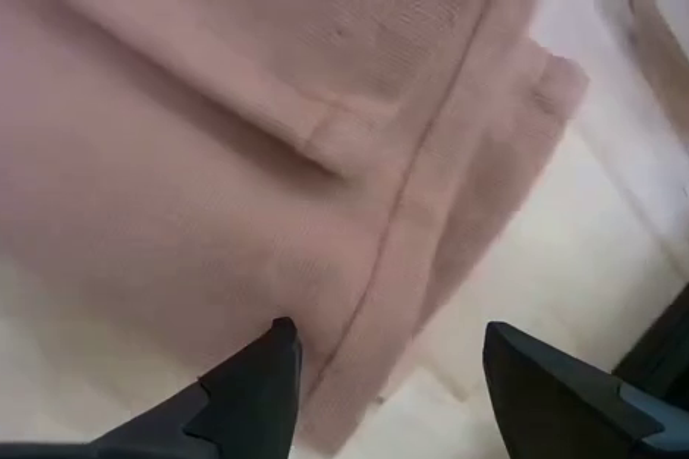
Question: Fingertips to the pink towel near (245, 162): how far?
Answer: ~0.066 metres

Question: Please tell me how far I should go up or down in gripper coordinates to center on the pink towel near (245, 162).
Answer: up 0.036 metres

